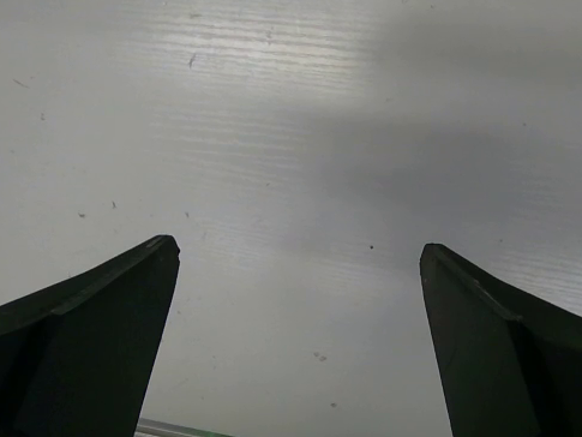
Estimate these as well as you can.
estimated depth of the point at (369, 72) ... 26.5 centimeters
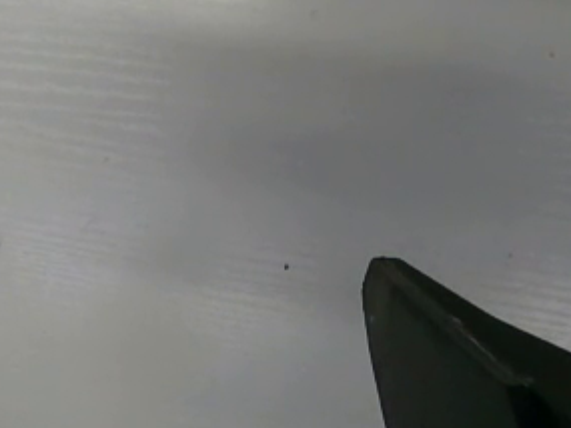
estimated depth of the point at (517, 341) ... 10.3 centimeters
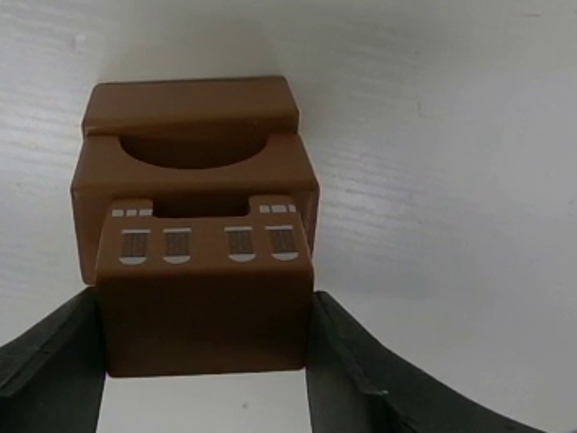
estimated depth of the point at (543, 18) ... 20.2 centimeters
